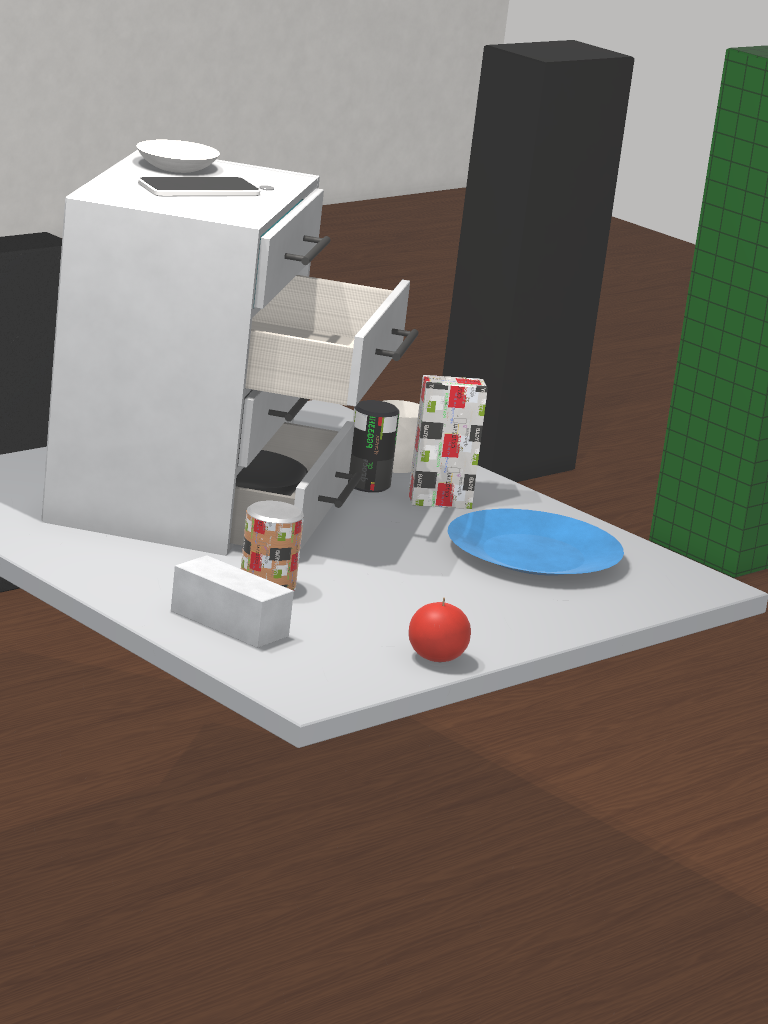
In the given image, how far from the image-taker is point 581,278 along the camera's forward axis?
6212 mm

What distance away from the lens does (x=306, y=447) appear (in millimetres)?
3870

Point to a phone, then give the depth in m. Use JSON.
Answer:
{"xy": [198, 186], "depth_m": 3.593}

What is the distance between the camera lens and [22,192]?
304.52 inches

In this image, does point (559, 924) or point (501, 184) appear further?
point (501, 184)

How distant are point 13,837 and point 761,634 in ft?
6.09

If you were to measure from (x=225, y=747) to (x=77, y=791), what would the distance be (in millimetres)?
332

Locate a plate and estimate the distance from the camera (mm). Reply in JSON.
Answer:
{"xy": [535, 541], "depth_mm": 3775}

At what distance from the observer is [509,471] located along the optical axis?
6260 millimetres

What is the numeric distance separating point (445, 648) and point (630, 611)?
1.220 feet

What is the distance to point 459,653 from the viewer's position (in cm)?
332.2

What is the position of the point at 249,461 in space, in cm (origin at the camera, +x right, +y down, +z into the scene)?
(-17.9, -6.7, 358.2)

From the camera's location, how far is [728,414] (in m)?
5.79

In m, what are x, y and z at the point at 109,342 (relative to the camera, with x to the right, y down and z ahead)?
(-0.361, -0.223, 3.536)

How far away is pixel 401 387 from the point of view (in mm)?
6894

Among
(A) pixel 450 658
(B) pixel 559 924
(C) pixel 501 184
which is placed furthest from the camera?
(C) pixel 501 184

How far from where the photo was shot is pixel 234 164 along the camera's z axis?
3775 mm

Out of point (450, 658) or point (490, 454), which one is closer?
point (450, 658)

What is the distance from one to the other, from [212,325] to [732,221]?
2.43 metres
